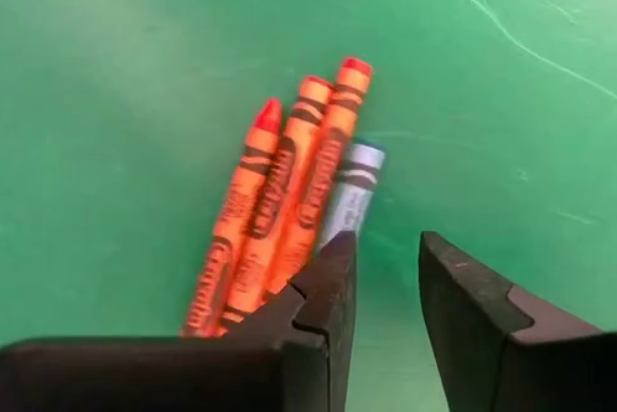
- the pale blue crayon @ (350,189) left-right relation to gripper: left
